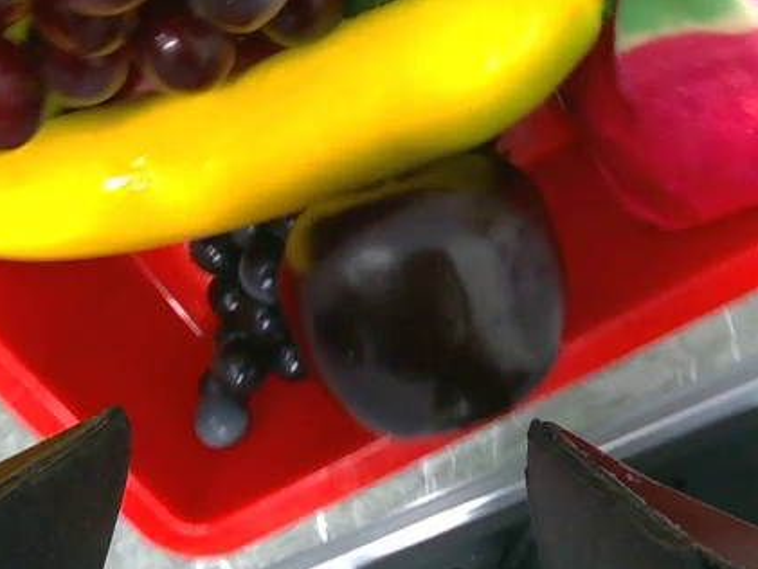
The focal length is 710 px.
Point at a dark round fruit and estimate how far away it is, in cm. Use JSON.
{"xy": [222, 416], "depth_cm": 22.0}
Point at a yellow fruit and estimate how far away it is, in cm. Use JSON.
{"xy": [422, 78], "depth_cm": 13.5}
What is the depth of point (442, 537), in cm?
30.9
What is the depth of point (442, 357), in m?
0.143
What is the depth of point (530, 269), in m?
0.143
